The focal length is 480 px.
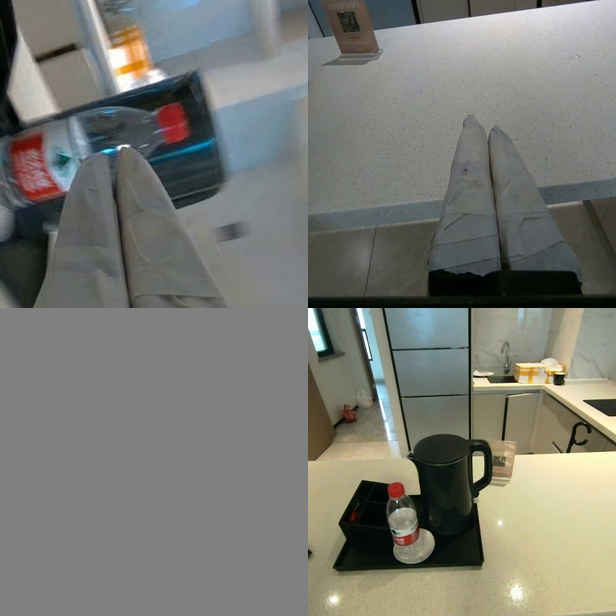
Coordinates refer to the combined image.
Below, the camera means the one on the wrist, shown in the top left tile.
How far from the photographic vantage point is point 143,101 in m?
0.428

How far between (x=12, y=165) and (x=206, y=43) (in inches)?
115.55

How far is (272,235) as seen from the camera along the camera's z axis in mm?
2709

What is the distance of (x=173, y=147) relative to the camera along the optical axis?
16.65 inches

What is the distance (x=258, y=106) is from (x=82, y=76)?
1.035 m

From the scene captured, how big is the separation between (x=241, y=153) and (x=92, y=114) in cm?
270.0

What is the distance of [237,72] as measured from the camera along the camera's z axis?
304.1cm

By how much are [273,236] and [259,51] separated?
1.144 meters

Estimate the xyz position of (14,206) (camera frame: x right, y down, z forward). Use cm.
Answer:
(-12.5, 4.7, 42.2)

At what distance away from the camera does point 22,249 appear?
0.513m

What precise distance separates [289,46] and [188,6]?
64.5cm

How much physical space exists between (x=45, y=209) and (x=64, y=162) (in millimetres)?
126

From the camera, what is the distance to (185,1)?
300.6cm

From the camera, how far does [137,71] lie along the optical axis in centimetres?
254.6

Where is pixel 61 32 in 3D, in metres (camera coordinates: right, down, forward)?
(-0.422, -0.547, 2.213)

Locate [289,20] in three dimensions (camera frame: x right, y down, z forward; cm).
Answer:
(81.2, -81.3, 325.7)

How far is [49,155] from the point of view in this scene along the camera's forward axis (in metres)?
0.405

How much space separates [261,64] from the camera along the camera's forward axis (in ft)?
10.007
